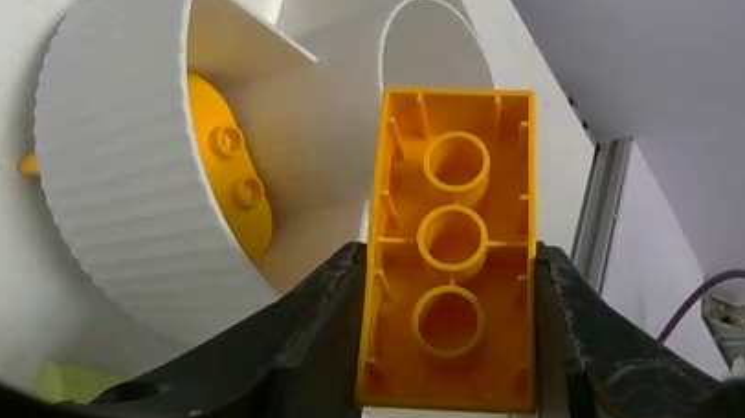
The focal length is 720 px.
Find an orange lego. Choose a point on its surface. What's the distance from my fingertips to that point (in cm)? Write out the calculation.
Where the fingertips would meet: at (452, 258), depth ≈ 14.9 cm
Orange lego: at (452, 215), depth ≈ 13.8 cm
Ahead = object depth - fingertip depth = 13.8 - 14.9 = -1.1 cm
Right of the fingertips ≈ 0.0 cm
Down from the fingertips ≈ -1.0 cm
Distance = √(ahead² + right² + down²) = √((-1.1)² + 0.0² + (-1.0)²) = 1.5 cm
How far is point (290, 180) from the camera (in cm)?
21.9
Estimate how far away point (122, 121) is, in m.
0.18
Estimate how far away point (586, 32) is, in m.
0.60
